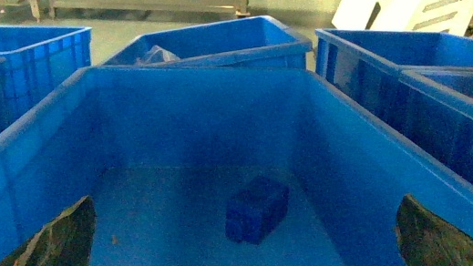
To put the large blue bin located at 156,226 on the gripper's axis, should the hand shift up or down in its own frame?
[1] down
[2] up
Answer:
1
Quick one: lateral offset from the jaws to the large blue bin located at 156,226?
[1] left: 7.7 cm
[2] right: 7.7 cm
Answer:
1
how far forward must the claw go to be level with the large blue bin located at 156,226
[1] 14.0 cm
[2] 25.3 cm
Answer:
2
